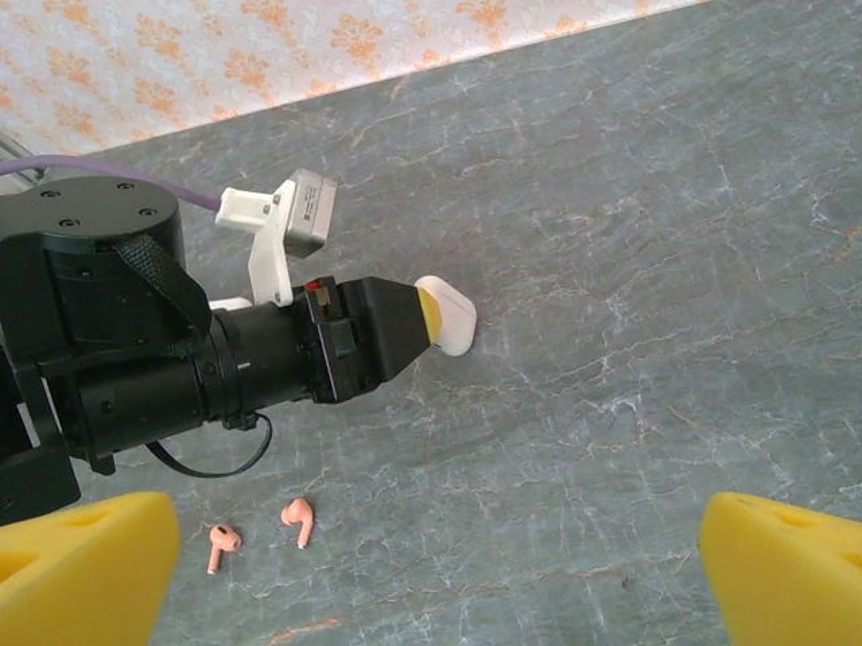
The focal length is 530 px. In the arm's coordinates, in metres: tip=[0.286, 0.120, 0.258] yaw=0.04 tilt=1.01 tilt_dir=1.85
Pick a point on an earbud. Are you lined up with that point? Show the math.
Earbud: at (225, 539)
Where the gripper would land if it went straight down: (591, 583)
Error right in the image: about -0.246 m
Error up in the image: about 0.032 m
Image right, in the arm's axes = (cos(yaw), sin(yaw)) = (cos(0.04), sin(0.04)) = (0.999, 0.040)
Image up, in the arm's axes = (-sin(yaw), cos(yaw)) = (-0.040, 0.999)
Move = error right * image right + error up * image up = -0.246 * (0.999, 0.040) + 0.032 * (-0.040, 0.999) = (-0.247, 0.022) m
Goal = tip + move = (0.286, 0.120) + (-0.247, 0.022) = (0.039, 0.142) m
Distance to move = sqrt((-0.247)^2 + 0.022^2) = 0.248 m
Lined up (within 0.02 m)? 0.248 >= 0.02, so no
